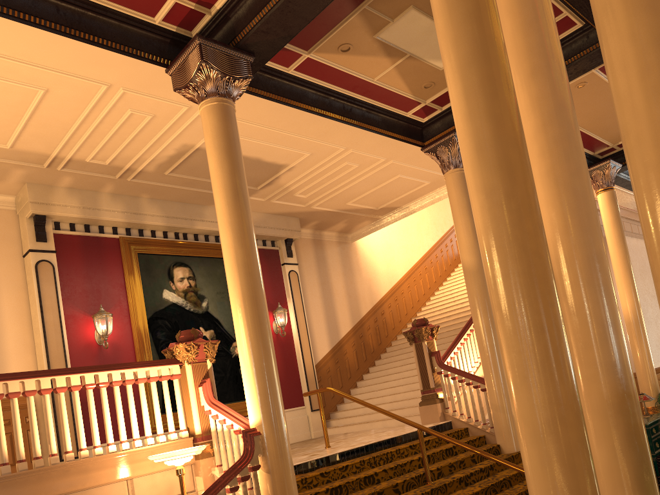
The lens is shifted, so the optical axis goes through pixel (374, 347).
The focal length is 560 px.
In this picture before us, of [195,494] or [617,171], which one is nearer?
[195,494]

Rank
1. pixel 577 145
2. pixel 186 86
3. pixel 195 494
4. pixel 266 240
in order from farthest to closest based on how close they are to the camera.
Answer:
pixel 266 240, pixel 195 494, pixel 186 86, pixel 577 145

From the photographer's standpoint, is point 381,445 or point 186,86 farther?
point 381,445

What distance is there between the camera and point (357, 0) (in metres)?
5.80

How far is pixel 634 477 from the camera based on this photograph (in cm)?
335

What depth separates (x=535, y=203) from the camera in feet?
9.61

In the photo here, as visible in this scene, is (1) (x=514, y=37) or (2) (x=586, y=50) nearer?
(1) (x=514, y=37)

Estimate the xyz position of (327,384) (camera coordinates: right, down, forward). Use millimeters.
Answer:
(-1049, 849, 12812)

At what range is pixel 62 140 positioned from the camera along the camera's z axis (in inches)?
296

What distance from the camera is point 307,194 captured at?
11.0 metres

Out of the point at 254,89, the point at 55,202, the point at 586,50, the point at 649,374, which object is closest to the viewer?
the point at 254,89

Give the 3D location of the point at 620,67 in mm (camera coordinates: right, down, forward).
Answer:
(1066, -1232, 2465)

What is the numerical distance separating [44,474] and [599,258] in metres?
4.94

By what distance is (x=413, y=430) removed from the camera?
8471 millimetres

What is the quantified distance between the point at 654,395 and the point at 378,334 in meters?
6.49

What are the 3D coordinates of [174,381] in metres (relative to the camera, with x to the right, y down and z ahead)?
(-2.20, 0.37, 6.18)

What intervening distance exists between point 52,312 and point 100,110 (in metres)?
3.28

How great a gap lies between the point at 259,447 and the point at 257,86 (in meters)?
4.23

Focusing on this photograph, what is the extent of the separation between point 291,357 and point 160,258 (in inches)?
130

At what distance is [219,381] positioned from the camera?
1057 centimetres

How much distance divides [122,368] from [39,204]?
4.47 meters

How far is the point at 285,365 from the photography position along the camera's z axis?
11771 millimetres

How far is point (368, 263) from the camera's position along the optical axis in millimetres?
14619
